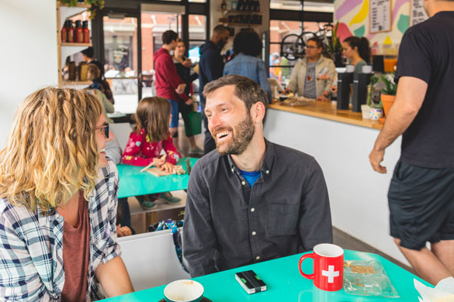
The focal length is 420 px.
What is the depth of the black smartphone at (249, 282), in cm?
122.1
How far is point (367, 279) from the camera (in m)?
1.243
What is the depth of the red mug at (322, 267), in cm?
113.8
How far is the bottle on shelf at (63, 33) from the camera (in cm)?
421.9
